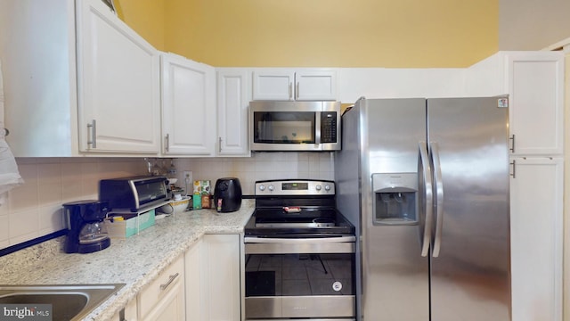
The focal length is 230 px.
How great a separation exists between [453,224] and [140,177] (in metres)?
1.97

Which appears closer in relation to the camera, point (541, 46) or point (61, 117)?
point (61, 117)

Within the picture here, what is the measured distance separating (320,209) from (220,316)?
1099 mm

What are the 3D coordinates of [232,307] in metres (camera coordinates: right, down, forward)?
(-0.35, 0.97, 1.50)

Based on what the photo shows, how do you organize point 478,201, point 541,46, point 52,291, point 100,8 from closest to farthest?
point 52,291, point 100,8, point 478,201, point 541,46

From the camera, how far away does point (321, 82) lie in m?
1.86

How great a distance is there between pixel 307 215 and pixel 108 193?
1426mm

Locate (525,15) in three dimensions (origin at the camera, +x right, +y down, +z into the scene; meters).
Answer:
(2.15, -1.29, 2.02)

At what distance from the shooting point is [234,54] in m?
2.15

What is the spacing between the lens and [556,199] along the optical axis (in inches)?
62.2

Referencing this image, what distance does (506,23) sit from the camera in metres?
2.08

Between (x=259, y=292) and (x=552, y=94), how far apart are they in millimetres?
2451

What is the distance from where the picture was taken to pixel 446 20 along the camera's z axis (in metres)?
2.14

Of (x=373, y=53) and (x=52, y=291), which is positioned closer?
(x=52, y=291)

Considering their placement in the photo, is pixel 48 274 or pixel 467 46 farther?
pixel 467 46

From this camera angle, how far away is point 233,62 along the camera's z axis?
84.8 inches

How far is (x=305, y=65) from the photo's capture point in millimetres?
2158

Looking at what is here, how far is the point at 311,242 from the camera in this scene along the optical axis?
4.87 ft

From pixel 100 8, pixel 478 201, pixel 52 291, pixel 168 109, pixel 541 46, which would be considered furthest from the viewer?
pixel 541 46

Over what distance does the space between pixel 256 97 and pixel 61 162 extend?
1263mm

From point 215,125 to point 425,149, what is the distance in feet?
4.89

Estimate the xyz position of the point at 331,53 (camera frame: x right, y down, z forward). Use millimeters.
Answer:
(447, -1018, 2156)

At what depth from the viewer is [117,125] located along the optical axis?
3.64ft
